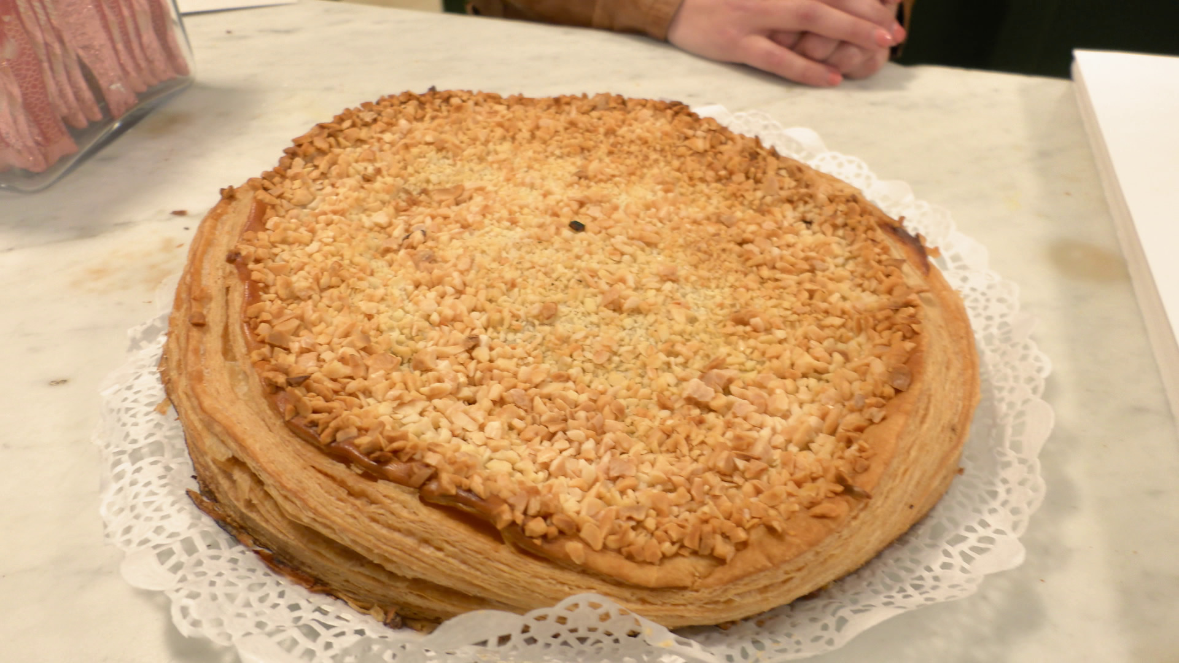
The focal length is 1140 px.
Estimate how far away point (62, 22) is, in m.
0.53
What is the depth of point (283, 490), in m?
0.36
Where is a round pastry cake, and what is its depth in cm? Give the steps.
Pixel: (562, 361)
Edge pixels: (167, 344), (975, 385)
Size in pixels = √((975 - 167)² + (385 - 344)²) = 809 px
Actual size ≈ 28.5 cm
Depth = focal length × actual size / size in pixels = 1140 × 28.5 / 809 = 40.2 cm
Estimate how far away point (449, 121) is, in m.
0.51
